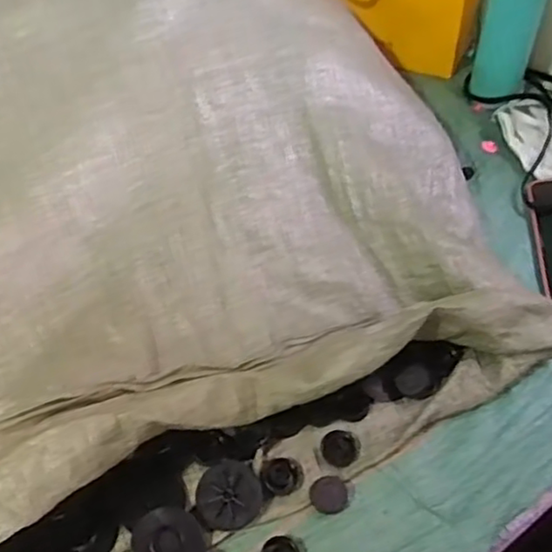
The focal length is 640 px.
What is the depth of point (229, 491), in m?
0.484
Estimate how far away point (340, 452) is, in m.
0.508
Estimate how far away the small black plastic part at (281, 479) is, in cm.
50.0
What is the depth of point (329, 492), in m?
0.478
